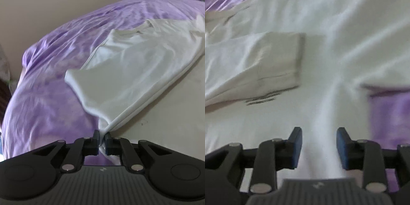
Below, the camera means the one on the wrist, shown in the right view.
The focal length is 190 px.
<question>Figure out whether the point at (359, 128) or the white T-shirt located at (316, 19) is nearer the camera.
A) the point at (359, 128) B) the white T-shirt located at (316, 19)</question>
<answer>A</answer>
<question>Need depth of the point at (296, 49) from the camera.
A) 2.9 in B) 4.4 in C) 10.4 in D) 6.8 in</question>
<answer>C</answer>
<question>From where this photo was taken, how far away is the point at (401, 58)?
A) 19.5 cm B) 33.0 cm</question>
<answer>A</answer>
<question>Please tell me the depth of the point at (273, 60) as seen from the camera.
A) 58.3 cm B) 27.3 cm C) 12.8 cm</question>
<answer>B</answer>
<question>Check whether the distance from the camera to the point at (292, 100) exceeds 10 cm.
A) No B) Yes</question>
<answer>B</answer>
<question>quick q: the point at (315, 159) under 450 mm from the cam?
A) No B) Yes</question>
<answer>B</answer>
